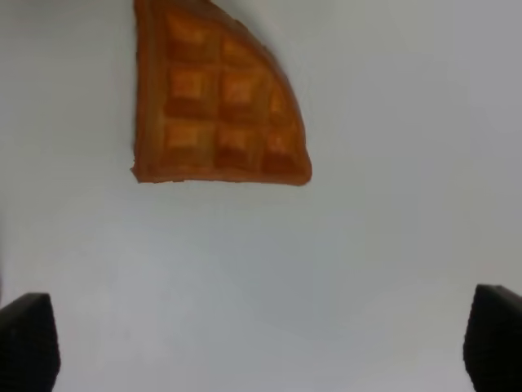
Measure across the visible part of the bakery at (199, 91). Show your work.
Actual span ≈ 6.8 cm
Edges: (136, 91), (293, 93)
Apparent span = √((293 − 136)² + (93 − 91)²) = 157 px
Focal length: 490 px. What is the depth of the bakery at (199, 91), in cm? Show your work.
Distance = focal length × actual span ÷ apparent span = 490 × 6.8 ÷ 157 = 21.2 cm
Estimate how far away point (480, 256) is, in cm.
30.3
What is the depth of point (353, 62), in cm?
25.0
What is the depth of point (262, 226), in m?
0.262
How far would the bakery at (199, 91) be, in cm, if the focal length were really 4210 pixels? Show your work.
Distance = focal length × actual span ÷ apparent span = 4210 × 6.8 ÷ 157 = 182.3 cm
